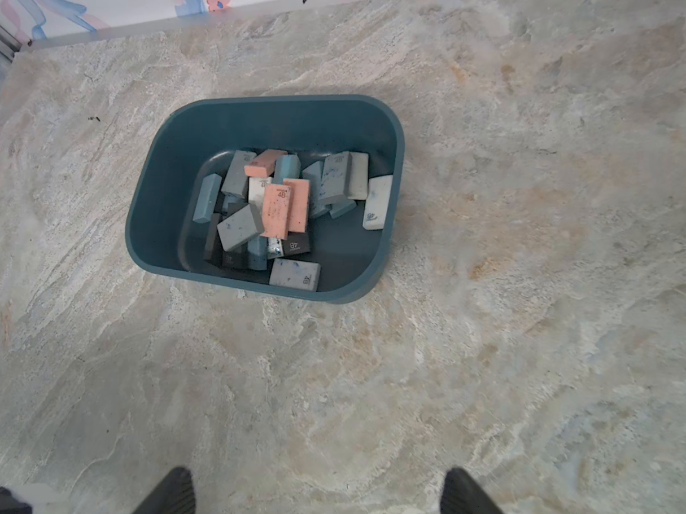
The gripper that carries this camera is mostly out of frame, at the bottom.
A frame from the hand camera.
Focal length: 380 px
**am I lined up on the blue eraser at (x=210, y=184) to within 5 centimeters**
no

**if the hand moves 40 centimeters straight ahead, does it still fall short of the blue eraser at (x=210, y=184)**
no

